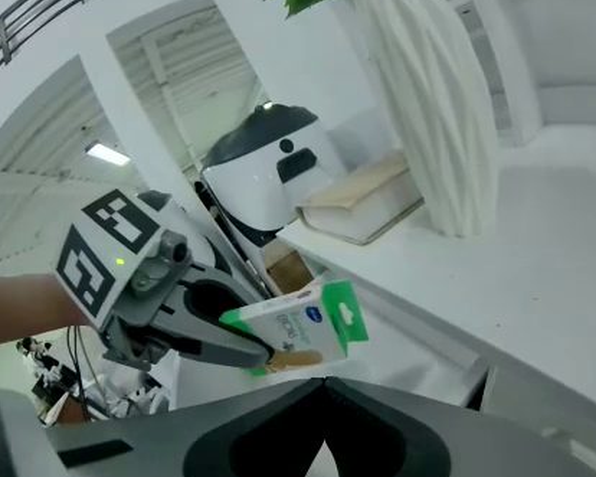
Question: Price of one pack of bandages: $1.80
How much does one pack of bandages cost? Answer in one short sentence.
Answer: One pack of bandages costs $1.80.

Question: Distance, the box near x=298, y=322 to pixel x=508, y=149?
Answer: ~16.2 inches

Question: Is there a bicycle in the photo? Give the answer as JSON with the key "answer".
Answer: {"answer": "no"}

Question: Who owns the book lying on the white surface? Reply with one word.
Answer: Unknown

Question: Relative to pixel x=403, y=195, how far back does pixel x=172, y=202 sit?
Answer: ~22.4 inches

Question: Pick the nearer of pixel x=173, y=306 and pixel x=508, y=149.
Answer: pixel x=173, y=306

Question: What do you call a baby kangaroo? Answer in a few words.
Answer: A joey

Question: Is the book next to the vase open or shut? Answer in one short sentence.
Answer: The book is shut.

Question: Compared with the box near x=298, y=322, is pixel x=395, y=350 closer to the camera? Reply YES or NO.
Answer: NO

